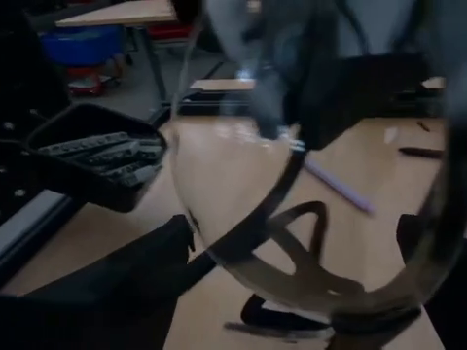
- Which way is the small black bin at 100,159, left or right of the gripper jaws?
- Left
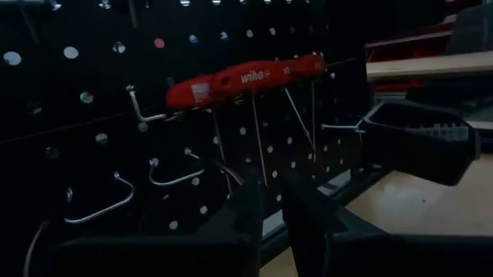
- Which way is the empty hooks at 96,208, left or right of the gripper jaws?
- Left
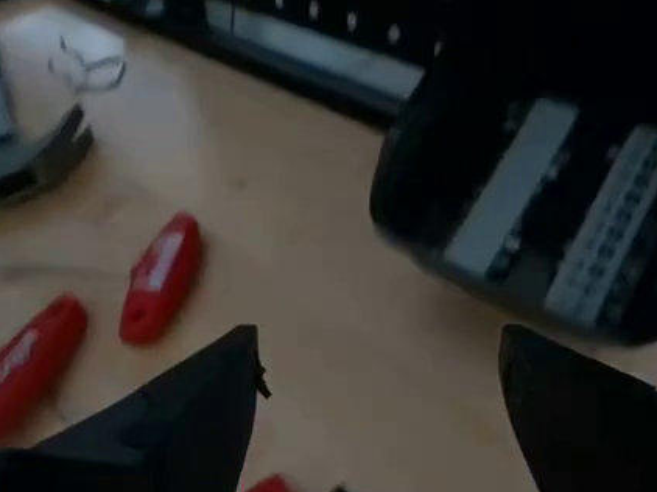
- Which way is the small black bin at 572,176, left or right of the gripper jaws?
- Right
